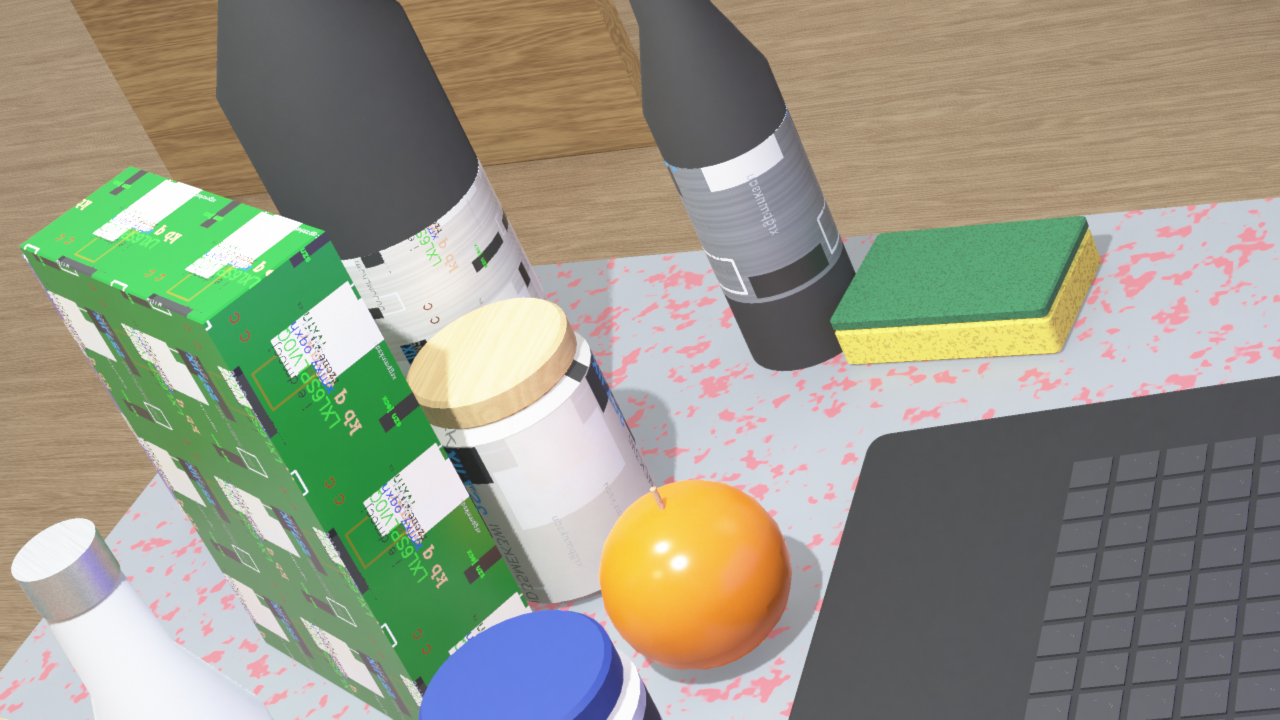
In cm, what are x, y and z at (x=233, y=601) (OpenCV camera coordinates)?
(-19.2, 11.4, 118.3)

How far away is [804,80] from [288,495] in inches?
82.04

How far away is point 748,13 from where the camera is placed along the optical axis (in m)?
3.193

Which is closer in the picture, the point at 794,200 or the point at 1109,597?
the point at 1109,597

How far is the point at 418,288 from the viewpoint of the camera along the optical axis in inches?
42.25

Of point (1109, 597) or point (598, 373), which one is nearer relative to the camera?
point (1109, 597)

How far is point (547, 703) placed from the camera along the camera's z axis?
85.2 centimetres

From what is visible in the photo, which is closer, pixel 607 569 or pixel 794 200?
pixel 607 569

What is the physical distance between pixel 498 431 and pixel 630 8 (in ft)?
7.801

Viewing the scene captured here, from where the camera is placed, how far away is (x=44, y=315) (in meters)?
3.281

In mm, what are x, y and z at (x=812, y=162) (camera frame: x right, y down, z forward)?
(194, -222, 2814)

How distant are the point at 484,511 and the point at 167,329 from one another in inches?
6.83

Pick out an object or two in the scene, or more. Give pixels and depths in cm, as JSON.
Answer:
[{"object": "box", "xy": [280, 430], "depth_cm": 93.5}]

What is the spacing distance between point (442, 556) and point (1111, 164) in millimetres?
1695

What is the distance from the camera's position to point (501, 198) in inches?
119.74

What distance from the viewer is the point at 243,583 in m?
1.104

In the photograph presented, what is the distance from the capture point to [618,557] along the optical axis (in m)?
0.978

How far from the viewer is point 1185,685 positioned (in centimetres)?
87.5
